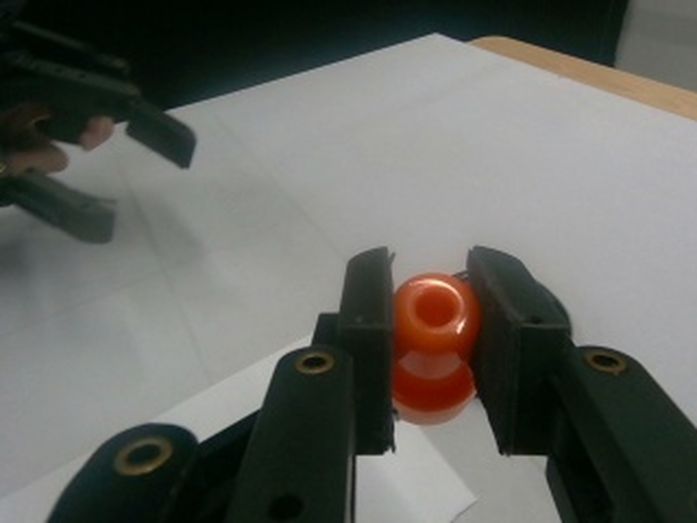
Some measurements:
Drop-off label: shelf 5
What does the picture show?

A black gripper holds a small shiny orange object above a white-covered table, with another gripper and some fingers at the left.

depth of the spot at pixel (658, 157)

0.314 metres from the camera.

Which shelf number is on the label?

The label says shelf 5.

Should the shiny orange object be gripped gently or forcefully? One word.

Gently

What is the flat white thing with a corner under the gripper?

A sheet of paper

